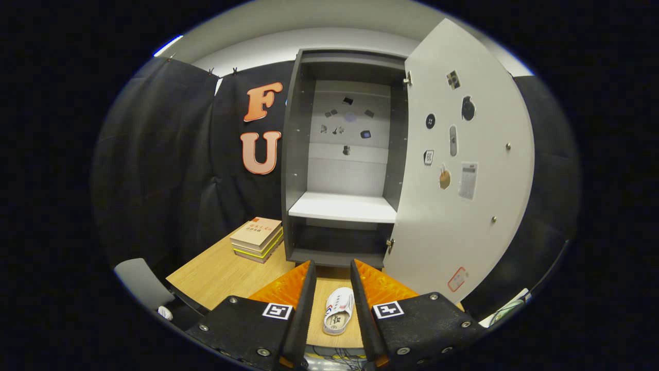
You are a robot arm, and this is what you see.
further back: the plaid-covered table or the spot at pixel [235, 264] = No plaid-covered table visible.
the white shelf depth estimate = 56.3cm.
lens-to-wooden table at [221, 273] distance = 50.0cm.
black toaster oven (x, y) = No black toaster oven in this image.
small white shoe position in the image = [338, 310]
